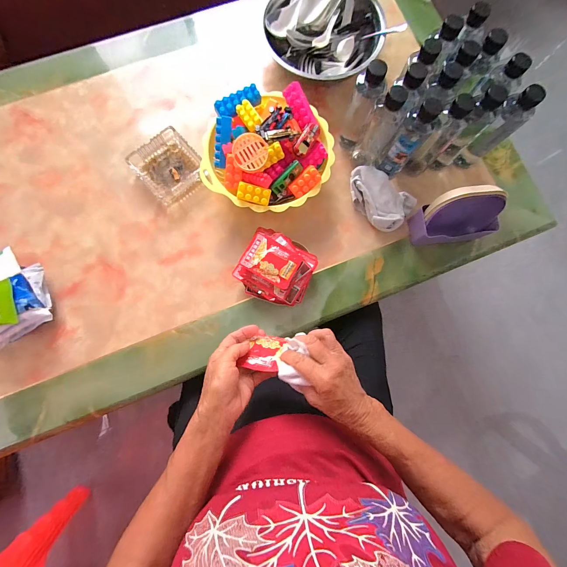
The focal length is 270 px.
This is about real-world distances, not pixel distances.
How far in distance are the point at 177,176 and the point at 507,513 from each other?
706 millimetres

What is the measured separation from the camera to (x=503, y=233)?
590mm

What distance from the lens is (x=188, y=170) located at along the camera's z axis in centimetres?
57.7

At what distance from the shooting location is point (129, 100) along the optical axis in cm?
60.6

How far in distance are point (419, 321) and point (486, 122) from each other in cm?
70.0

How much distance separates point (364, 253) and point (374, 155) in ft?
0.681

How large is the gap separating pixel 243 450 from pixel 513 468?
142.2 cm

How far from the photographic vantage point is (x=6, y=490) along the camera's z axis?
868mm

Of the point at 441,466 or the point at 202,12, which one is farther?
the point at 202,12

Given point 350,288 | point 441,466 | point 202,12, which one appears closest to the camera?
point 441,466

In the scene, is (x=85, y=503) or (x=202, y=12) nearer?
(x=202, y=12)

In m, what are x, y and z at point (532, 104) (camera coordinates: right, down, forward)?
(0.398, -0.286, 0.435)

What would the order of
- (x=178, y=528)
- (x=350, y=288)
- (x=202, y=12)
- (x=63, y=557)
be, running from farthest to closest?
(x=63, y=557)
(x=202, y=12)
(x=350, y=288)
(x=178, y=528)

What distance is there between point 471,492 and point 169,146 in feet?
2.441

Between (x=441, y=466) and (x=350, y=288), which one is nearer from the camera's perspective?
(x=441, y=466)

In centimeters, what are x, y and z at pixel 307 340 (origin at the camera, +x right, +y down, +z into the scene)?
(3.1, 7.4, 34.9)

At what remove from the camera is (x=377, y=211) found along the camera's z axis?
55.2 centimetres

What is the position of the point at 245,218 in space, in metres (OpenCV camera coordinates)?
(-0.080, -0.136, 0.566)

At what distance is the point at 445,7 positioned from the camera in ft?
3.995

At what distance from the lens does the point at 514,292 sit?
1.327 meters

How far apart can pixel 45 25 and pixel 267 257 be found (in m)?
1.243

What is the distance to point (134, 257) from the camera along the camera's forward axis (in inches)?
21.82

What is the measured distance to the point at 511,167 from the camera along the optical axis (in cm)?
60.1
